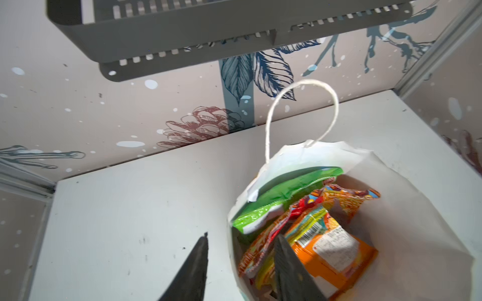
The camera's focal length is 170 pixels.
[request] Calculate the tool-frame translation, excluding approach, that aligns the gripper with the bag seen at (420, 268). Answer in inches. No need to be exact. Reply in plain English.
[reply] In the end effector's frame, pointing the fingers straight at the bag seen at (420, 268) calls for a shift of 8 in right and 4 in down.
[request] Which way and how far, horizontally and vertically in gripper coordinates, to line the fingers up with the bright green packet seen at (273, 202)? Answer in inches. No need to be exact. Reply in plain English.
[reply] Move the gripper 2 in right and 3 in down.
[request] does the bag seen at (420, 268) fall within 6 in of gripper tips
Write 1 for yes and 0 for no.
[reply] 0
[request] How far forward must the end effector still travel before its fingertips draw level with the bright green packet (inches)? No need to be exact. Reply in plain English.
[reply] About 4 in.
